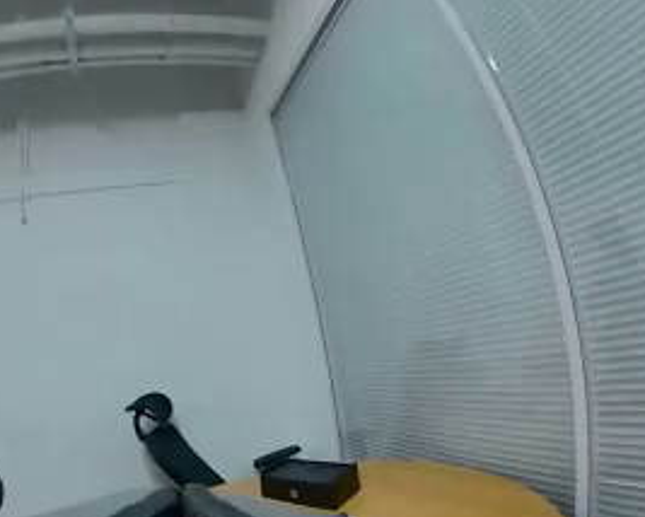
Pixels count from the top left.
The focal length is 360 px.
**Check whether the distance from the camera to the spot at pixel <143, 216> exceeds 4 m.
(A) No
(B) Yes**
(A) No

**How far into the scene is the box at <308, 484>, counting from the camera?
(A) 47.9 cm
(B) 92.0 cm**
(B) 92.0 cm

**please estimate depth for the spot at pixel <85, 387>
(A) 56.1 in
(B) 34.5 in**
(A) 56.1 in

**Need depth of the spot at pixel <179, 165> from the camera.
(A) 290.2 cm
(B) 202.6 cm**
(B) 202.6 cm

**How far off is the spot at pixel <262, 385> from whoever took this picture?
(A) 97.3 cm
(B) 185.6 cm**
(B) 185.6 cm

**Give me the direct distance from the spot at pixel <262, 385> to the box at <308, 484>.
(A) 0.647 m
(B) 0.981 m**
(B) 0.981 m

